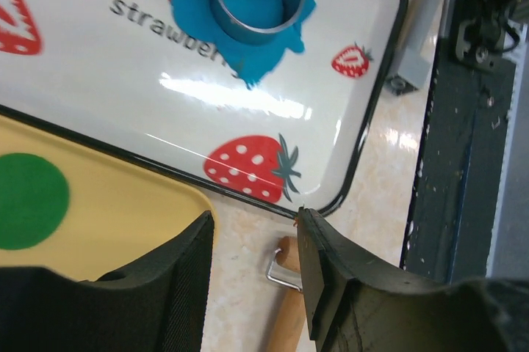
quick check: the wooden rolling pin located at (285, 308) left or right of the tool tip
=> right
In this image, how far are the gripper's fingertips from the green disc located at (15, 199)? Use centimeters. Leave out the unit.
=> 17.6
How far in front of the tool tip does the wooden rolling pin located at (285, 308) sit along the gripper's pointing direction, ignoring sideways offset? Use centimeters. Leave out the unit.
=> 0.6
